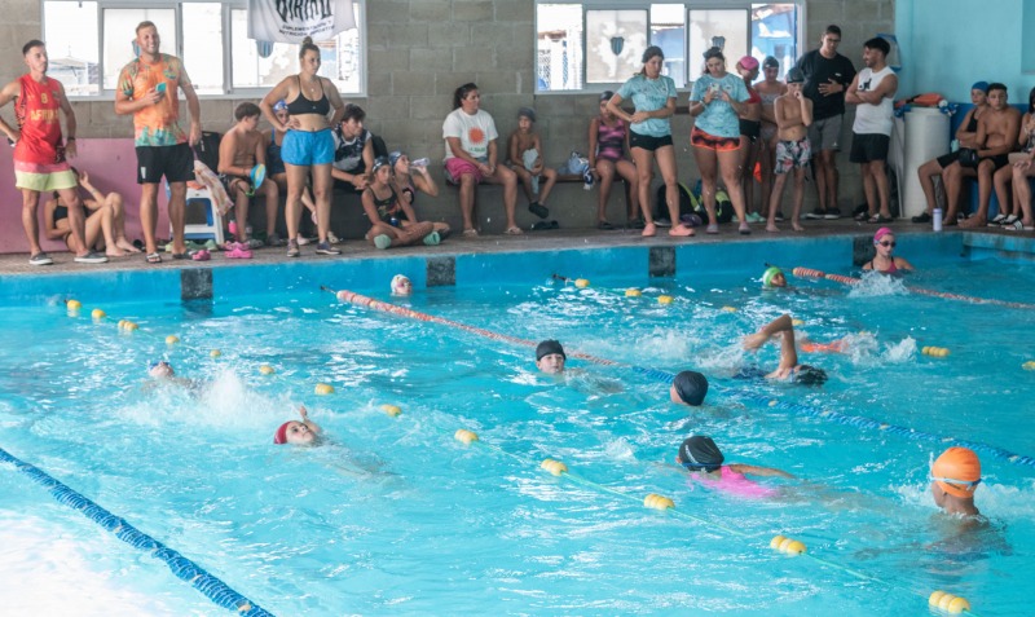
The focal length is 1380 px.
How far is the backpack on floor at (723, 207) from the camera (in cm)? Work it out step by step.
Endpoints: (723, 189), (724, 222)
True span ≈ 34.0 cm
Span in the image = √((724 - 723)² + (222 - 189)²) = 33 px
Depth = focal length × true span / span in the image = 1380 × 34.0 / 33 = 1421.8 cm
